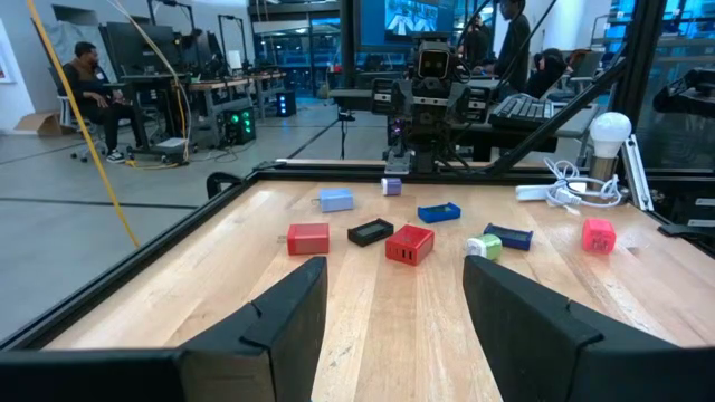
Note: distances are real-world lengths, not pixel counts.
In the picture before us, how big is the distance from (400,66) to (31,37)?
5965 mm

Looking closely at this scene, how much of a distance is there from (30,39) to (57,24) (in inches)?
44.96

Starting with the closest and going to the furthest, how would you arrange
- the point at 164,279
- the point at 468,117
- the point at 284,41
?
the point at 164,279
the point at 468,117
the point at 284,41

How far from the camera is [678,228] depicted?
0.53 m

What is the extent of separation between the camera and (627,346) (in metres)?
0.06

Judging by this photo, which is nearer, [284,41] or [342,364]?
[342,364]

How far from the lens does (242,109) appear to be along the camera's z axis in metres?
4.80

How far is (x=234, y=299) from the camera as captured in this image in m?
0.41

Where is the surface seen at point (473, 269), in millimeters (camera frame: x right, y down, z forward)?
(31, 18, 99)

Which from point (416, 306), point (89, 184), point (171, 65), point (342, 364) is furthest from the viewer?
point (171, 65)

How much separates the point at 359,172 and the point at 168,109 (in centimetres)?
425.3

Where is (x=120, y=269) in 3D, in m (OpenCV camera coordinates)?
(-0.294, 0.080, 0.440)

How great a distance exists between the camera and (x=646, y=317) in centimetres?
35.8

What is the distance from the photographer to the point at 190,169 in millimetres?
3920

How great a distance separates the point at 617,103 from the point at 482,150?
1.233ft

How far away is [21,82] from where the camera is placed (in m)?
4.79

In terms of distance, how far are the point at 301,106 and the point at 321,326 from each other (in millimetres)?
6030

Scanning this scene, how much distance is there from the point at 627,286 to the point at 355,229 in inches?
13.35

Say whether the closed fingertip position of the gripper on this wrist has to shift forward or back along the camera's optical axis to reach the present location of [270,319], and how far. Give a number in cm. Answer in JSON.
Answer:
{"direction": "back", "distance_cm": 4.2}

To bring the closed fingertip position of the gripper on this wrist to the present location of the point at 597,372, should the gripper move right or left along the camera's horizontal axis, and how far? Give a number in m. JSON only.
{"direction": "right", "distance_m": 0.026}

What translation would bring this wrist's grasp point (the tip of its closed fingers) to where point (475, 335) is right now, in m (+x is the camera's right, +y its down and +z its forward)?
(0.099, 0.105, 0.233)

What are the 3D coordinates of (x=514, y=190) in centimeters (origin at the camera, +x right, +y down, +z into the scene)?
(30.2, -2.8, 70.9)

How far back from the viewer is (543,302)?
0.07m

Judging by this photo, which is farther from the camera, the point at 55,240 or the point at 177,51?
the point at 177,51

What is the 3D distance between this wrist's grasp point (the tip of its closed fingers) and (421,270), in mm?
354

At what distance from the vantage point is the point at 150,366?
3.6 centimetres

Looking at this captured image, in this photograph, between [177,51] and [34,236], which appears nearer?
[34,236]
